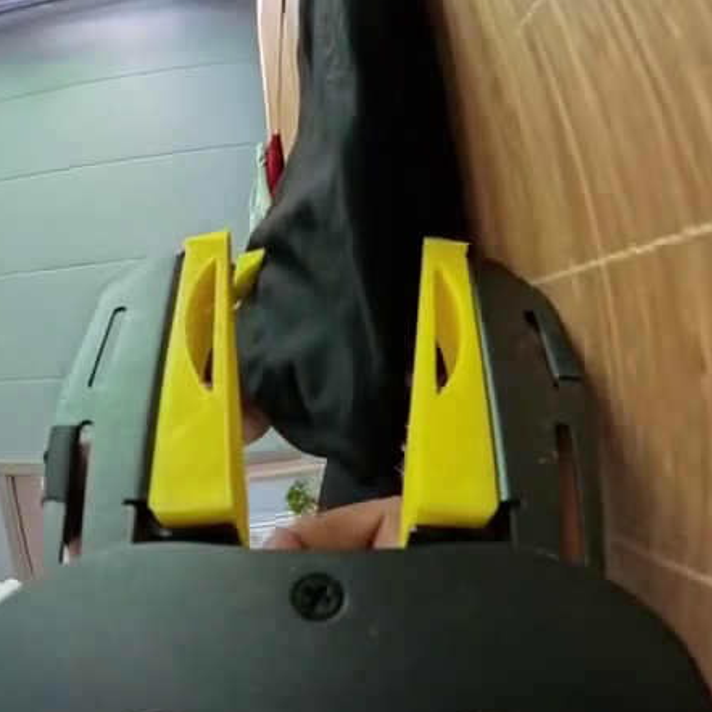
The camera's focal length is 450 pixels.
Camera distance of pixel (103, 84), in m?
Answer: Somewhere near 2.23 m.
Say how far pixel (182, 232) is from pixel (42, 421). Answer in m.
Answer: I get 1.39 m.
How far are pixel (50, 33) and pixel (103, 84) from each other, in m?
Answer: approx 0.69 m
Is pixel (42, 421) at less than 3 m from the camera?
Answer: Yes.
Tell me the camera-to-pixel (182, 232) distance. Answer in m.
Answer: It's about 2.36 m away.
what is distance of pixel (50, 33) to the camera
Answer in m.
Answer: It's 2.10 m away.
